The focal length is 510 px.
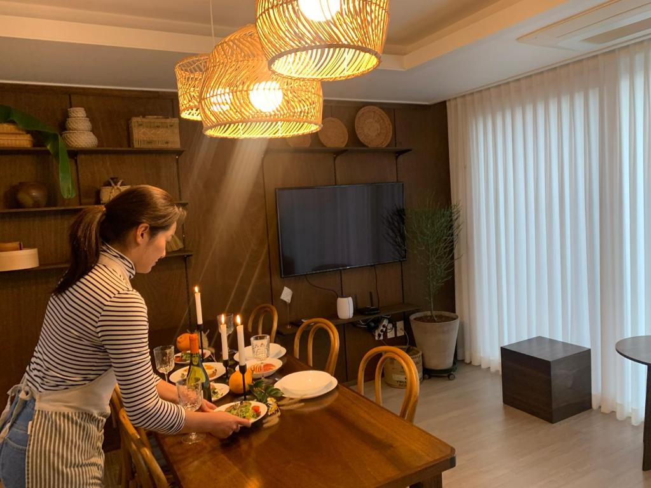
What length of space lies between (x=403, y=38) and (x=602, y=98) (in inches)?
55.0

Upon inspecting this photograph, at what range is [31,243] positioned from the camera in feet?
10.9

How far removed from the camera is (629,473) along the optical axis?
2803 millimetres

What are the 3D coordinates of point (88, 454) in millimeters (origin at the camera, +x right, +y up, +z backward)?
(-719, -636, -1551)

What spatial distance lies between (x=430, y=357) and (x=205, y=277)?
200 cm

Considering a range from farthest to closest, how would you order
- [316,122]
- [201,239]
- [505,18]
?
[201,239]
[505,18]
[316,122]

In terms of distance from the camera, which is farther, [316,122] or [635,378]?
[635,378]

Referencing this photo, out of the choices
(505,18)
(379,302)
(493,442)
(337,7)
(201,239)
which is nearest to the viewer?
(337,7)

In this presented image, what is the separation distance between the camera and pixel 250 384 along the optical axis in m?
2.08

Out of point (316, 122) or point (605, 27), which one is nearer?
point (316, 122)

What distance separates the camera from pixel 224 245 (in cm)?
392

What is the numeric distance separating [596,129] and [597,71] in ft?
1.26

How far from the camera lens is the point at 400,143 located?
15.3ft

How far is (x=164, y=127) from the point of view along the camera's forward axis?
11.5 ft

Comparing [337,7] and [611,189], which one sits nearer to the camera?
[337,7]

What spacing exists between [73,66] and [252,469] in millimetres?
2572

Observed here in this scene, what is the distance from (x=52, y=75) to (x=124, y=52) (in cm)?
69

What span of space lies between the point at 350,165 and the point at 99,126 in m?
1.98

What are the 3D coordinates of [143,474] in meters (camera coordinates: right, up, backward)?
(-0.55, -0.69, -1.54)

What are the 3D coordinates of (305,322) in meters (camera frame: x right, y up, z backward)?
(-0.12, -0.47, -3.08)

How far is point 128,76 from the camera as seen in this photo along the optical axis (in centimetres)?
327

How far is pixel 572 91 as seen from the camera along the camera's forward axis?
3609 millimetres

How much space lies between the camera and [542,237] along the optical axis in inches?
156
